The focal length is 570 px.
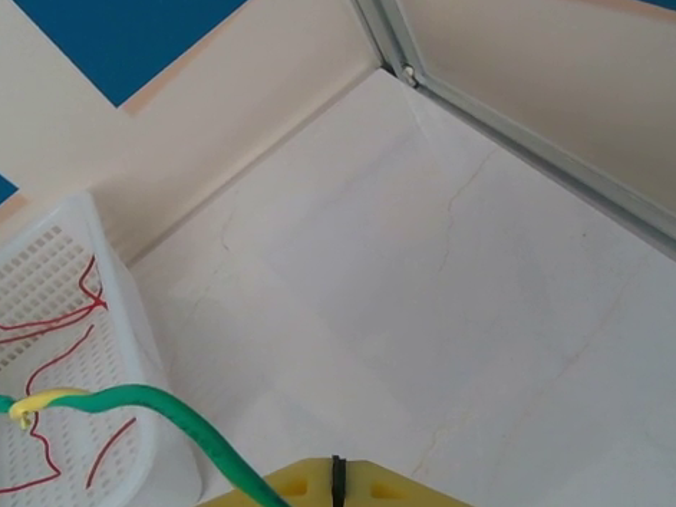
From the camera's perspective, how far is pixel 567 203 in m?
0.41

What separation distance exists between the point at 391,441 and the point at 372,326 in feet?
0.30

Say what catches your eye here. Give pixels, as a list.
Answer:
- green cable (184, 422)

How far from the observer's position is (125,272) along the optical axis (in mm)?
543

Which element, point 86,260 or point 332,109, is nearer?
point 86,260

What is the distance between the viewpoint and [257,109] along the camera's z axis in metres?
0.62

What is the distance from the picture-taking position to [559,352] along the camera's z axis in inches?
13.66

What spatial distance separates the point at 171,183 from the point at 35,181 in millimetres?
133

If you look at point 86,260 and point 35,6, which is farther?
point 86,260

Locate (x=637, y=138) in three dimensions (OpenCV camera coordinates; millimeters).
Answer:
(203, -77, 386)

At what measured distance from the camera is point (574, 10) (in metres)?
0.36

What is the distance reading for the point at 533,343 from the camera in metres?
0.36

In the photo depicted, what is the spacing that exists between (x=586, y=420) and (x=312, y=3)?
1.539ft

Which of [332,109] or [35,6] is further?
[332,109]

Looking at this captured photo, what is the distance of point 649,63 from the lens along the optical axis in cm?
33.3

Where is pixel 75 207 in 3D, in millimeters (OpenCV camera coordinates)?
(-251, -44, 538)

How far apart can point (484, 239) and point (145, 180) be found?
36.7 centimetres

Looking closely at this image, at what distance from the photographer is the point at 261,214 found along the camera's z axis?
559 millimetres
